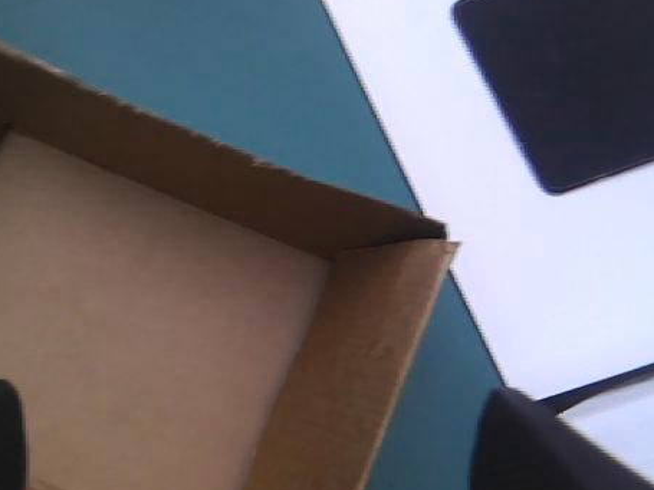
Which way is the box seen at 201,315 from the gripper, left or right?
left
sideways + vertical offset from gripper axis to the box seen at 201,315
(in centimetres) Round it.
left: 3 cm, down: 11 cm
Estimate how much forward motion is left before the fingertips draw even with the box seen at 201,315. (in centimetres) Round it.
26 cm
